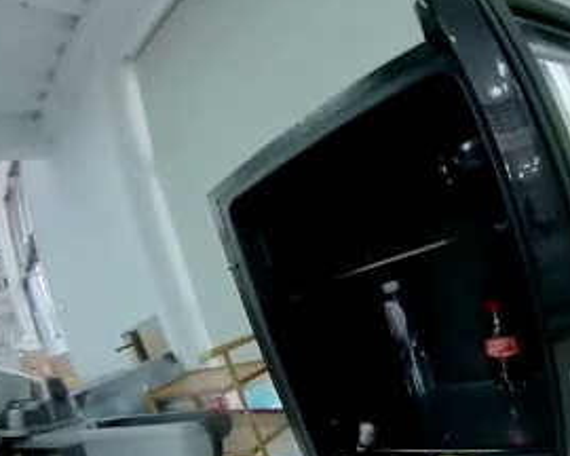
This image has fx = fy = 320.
- Find how much deeper the spot at pixel <336, 62> is than the spot at pixel <533, 191> in this image. [cm]
- Approximately 94.5 centimeters.
- I'd like to know the distance between the spot at pixel <533, 191> and the spot at pixel <102, 79>. [cm]
- Approximately 227.9 centimeters.
- Give me the difference in range between the spot at pixel <102, 79> and the spot at pixel <220, 53>, the first being farther. [cm]
- Approximately 37.3 centimeters.
- For this photo, is the spot at pixel <108, 446> or the spot at pixel <469, 72> closer to the camera?
- The spot at pixel <108, 446>.
- Compute the norm of the vector from the spot at pixel <533, 70> to the spot at pixel <108, 446>. [cm]
- Approximately 31.7 centimeters.
- Quick sanity check: the spot at pixel <533, 70> more than 11 centimeters out from the camera? Answer yes or no.
- Yes.
